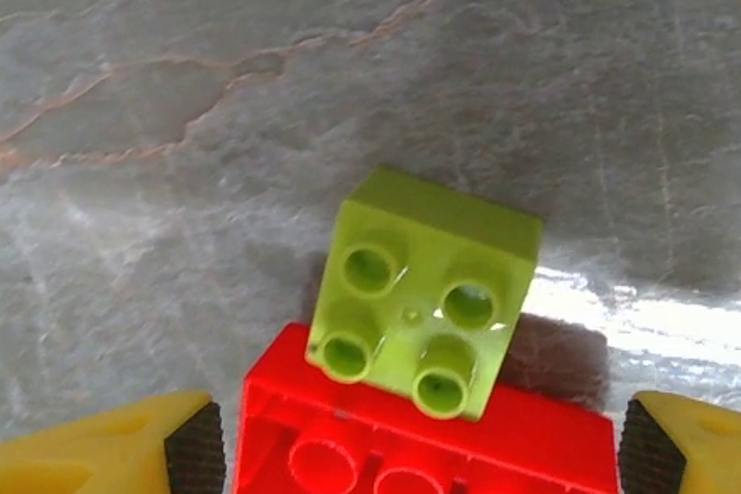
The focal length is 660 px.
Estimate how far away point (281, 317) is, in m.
0.14
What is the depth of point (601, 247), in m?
0.12
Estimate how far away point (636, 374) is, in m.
0.12
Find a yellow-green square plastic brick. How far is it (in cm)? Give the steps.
Location: (432, 263)
Edges: (387, 390), (454, 189)
Size in pixels = sqrt((454 - 387)**2 + (390 - 189)**2) = 212 px
Real size ~ 3.5 cm
Depth = focal length * real size / size in pixels = 660 * 3.5 / 212 = 10.9 cm
